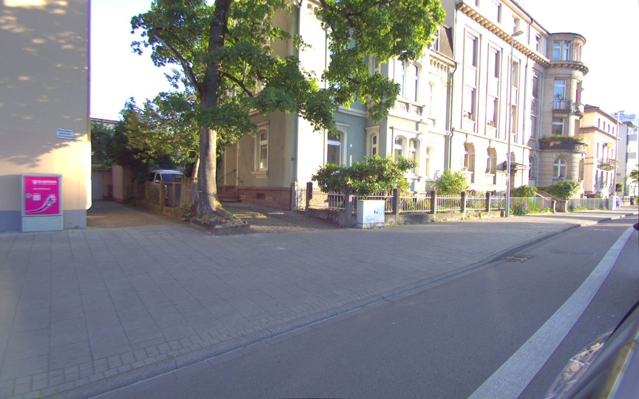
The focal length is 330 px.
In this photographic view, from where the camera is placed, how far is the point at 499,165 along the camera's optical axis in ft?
86.6

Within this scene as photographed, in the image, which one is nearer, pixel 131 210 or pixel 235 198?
pixel 131 210

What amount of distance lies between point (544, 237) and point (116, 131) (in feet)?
70.0

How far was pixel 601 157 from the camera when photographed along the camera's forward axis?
44.9 metres

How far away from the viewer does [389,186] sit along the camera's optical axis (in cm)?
1283

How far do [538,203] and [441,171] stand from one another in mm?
9678

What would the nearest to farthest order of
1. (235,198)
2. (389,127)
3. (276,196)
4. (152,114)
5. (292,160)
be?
(152,114), (292,160), (276,196), (389,127), (235,198)

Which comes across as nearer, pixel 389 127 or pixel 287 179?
pixel 287 179

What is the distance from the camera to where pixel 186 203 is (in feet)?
37.8

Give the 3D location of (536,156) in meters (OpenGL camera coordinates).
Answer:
(21.10, 3.63, -31.45)

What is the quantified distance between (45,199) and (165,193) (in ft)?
25.2

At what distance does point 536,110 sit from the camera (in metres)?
31.0

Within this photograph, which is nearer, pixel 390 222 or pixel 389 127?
pixel 390 222

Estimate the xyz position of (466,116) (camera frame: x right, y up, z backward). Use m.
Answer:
(10.63, 5.35, -23.17)

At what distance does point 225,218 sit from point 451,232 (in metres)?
7.51

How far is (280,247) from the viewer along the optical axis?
7.58 meters

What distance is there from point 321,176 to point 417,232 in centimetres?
403

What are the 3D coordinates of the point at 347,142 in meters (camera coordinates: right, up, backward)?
(1.61, 2.54, -16.32)

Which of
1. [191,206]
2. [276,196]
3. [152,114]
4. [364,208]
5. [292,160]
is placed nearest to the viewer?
[191,206]

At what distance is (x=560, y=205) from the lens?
1033 inches

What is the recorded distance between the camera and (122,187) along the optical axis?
21.0m

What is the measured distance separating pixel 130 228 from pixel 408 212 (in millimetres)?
9978

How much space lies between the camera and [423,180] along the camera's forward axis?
18.1m
